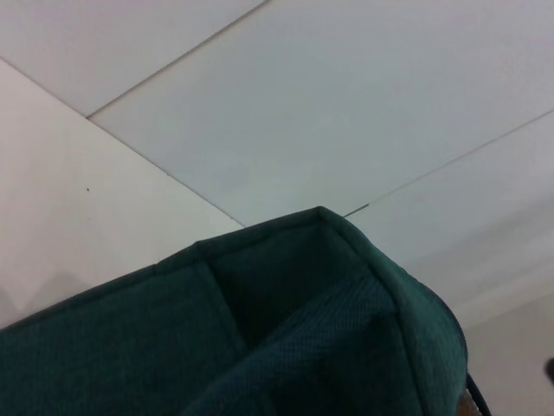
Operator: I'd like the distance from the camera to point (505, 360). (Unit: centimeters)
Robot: I'd estimate 154.2 centimeters.
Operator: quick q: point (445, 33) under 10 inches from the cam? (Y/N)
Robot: N
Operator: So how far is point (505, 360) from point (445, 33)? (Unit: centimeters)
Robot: Approximately 133.8 centimeters.
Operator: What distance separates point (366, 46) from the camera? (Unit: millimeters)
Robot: Point (366, 46) sits about 451 millimeters away.
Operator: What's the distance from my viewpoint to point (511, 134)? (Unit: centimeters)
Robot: Its depth is about 64.9 centimeters.
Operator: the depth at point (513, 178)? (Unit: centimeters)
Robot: About 75.7 centimeters.
